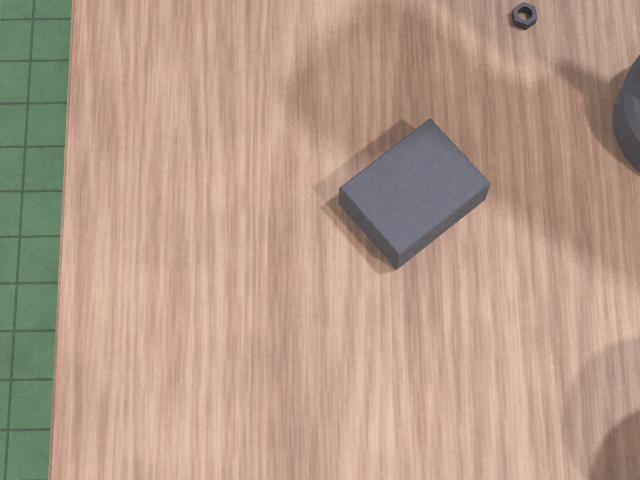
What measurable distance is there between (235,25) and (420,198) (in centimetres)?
15.4

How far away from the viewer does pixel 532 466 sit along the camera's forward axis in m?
0.672

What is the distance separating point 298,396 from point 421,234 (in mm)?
105

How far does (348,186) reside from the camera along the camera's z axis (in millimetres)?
693

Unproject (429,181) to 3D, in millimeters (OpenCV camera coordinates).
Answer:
(57, -31, 694)

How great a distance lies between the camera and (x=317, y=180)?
72.2 centimetres

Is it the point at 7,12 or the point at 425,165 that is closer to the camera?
the point at 425,165

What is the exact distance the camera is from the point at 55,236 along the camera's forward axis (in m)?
1.394

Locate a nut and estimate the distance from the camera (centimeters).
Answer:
[524,9], 75.2 centimeters

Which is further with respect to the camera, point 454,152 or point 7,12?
point 7,12

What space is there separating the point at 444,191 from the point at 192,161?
0.458 ft

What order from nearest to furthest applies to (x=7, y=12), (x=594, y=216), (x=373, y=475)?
1. (x=373, y=475)
2. (x=594, y=216)
3. (x=7, y=12)

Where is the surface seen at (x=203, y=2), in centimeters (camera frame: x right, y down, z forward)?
(-6.6, -13.5, 75.6)

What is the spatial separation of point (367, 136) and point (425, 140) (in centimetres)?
4.1

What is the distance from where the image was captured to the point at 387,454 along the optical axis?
26.53 inches

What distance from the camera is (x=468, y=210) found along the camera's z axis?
0.710 metres

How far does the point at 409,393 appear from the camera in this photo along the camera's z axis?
68.4 centimetres

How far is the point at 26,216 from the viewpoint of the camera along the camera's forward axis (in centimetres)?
140.1
